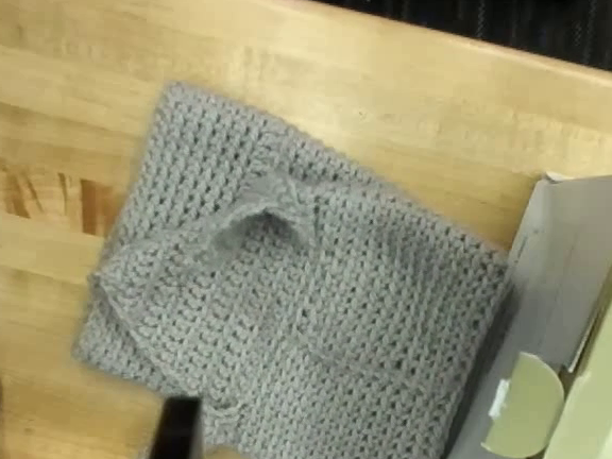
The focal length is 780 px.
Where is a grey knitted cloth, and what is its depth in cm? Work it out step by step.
Pixel: (285, 301)
Edge pixels: (114, 227), (470, 379)
Apparent size = √((470 - 114)² + (379 - 227)²) = 387 px
Actual size ≈ 18.3 cm
Distance from the camera = focal length × actual size / apparent size = 780 × 18.3 / 387 = 36.9 cm
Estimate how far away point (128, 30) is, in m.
0.369
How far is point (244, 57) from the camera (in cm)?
36.5
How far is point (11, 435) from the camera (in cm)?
42.3
